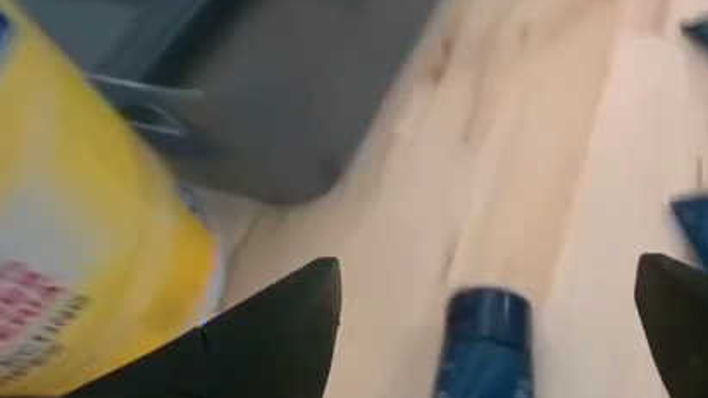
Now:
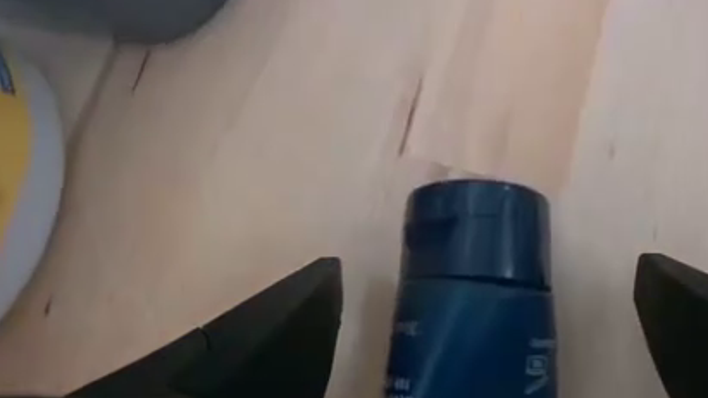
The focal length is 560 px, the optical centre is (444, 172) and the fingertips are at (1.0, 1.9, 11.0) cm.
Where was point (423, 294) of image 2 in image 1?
[457, 348]
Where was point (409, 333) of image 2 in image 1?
[448, 368]
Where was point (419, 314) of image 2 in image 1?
[455, 358]
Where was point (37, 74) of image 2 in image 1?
[216, 223]
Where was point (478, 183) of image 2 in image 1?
[491, 291]
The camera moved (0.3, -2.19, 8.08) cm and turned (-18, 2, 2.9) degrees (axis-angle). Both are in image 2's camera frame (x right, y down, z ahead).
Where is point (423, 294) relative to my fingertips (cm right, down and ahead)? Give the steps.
Same point in image 1: (457, 348)
Lens distortion: small
With the camera's turn undone = (457, 348) rotated by (18, -2, -2.9) degrees = (441, 166)
Disparity in y = 166 - 294 = -128 px
Pixels from centre = 166 - 172 = -6 px
Depth = (focal length * move down - pixels from centre * move ahead) / disparity = (560 * (-2.19) - (-6) * 8.08) / (-128) = (-1226.4 - (-48.48)) / (-128) = -1177.92 / (-128) = 9.2 cm
Right of the camera = (x - centre x) * depth / focal length = (423 - 444) * 9.2 / 560 = -0.3 cm
Down from the camera = (y - centre y) * depth / focal length = (294 - 172) * 9.2 / 560 = 2.0 cm
Offset = (right, down, depth) - fingertips = (-0.3, 2.0, 9.2) - (1.0, 1.9, 11.0) = (-1.3, 0.1, -1.8) cm
Between the fingers? yes
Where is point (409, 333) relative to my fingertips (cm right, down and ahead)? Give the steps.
Same point in image 1: (448, 368)
Lens distortion: small
With the camera's turn undone = (448, 368) rotated by (18, -2, -2.9) degrees = (434, 185)
Disparity in y = 185 - 333 = -148 px
Pixels from centre = 185 - 172 = 13 px
Depth = (focal length * move down - pixels from centre * move ahead) / disparity = (560 * (-2.19) - 13 * 8.08) / (-148) = (-1226.4 - 105.04) / (-148) = -1331.44 / (-148) = 9.0 cm
Right of the camera = (x - centre x) * depth / focal length = (409 - 444) * 9.0 / 560 = -0.6 cm
Down from the camera = (y - centre y) * depth / focal length = (333 - 172) * 9.0 / 560 = 2.6 cm
Offset = (right, down, depth) - fingertips = (-0.6, 2.6, 9.0) - (1.0, 1.9, 11.0) = (-1.6, 0.7, -2.0) cm
Between the fingers? yes
